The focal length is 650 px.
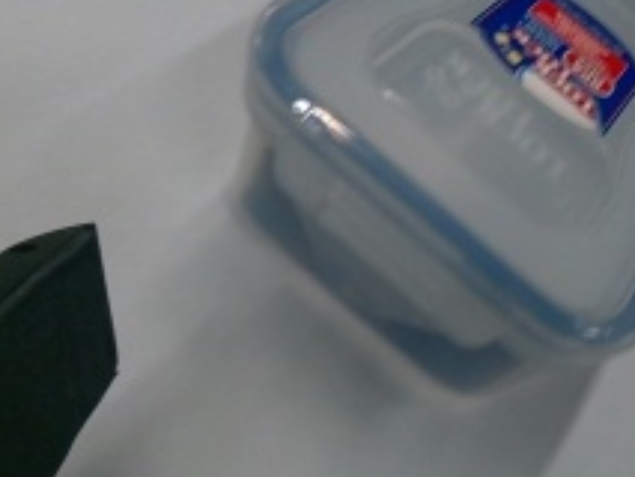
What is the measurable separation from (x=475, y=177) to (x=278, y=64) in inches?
1.59

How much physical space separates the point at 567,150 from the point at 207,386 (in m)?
0.09

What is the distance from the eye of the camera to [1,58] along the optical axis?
16.3cm

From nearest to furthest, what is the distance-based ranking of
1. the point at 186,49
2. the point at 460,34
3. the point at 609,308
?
the point at 609,308, the point at 460,34, the point at 186,49

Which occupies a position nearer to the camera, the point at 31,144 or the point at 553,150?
the point at 553,150

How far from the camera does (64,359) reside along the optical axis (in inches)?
3.35

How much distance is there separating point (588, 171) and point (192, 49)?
0.365 feet

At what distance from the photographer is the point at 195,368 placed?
138 millimetres

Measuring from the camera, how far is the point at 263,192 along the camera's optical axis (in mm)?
166

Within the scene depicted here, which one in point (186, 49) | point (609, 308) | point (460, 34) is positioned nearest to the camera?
point (609, 308)

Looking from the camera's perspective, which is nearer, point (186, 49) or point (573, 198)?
point (573, 198)

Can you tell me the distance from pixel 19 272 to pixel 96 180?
0.08 metres

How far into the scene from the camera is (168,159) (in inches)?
6.39

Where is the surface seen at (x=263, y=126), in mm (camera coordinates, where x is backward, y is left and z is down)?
(-118, 10, -20)

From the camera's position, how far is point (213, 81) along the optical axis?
0.588ft

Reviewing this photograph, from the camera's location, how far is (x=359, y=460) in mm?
139

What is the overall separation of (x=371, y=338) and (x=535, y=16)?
8.2 centimetres

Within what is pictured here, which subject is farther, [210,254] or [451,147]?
[210,254]

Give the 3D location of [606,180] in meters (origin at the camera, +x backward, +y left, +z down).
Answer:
(-0.127, -0.057, -0.012)

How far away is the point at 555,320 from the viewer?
0.11 metres

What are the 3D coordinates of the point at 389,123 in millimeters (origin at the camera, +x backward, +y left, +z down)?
(-117, -13, -20)

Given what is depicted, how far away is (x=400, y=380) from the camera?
15.1cm

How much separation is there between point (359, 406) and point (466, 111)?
0.224 ft
